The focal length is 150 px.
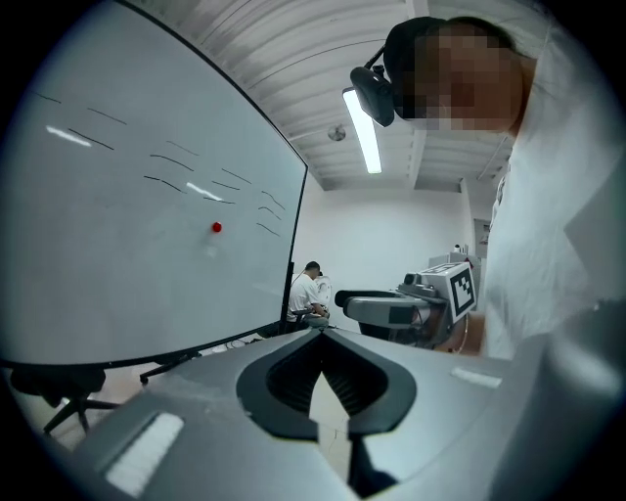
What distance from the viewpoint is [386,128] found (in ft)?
4.915

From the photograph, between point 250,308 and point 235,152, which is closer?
point 235,152

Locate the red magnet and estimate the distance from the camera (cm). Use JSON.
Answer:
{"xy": [216, 228], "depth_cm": 41.3}

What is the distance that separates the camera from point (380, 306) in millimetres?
151

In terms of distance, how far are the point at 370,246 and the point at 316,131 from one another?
194.4cm

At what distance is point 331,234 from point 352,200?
832 mm

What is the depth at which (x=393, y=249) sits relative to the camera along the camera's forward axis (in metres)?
2.334

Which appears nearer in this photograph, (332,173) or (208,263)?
(208,263)

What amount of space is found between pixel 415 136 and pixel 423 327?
228.7 centimetres

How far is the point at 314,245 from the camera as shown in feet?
9.348

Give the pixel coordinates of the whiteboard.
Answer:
[116, 186]

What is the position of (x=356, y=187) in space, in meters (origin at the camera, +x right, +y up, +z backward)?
(0.848, 1.318, -2.838)

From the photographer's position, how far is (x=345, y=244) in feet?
8.664

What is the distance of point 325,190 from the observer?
10.085 feet

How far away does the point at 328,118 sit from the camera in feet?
5.069

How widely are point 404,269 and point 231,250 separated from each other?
2469 mm

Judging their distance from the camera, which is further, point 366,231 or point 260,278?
point 366,231

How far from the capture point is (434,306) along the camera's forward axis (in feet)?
0.491

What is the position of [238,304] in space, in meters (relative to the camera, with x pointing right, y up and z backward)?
(-0.296, -0.206, -0.513)
